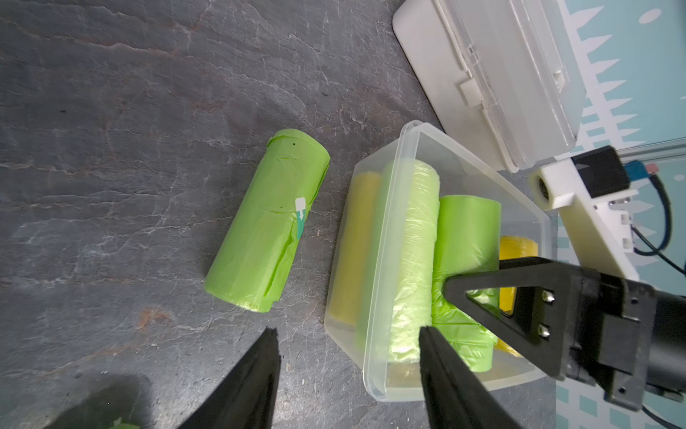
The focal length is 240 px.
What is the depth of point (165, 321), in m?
0.166
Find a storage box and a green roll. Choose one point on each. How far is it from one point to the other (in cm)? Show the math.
Storage box: at (360, 306), depth ≈ 17.6 cm
Green roll: at (253, 261), depth ≈ 15.8 cm
Gap in the image plane ≈ 7.9 cm
Depth gap = 17.6 - 15.8 = 1.8 cm
Straight-line distance = sqrt(gap in the image plane^2 + depth gap^2) = sqrt(7.9^2 + 1.8^2) = 8.1 cm
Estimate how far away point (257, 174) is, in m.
0.184
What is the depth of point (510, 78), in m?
0.273
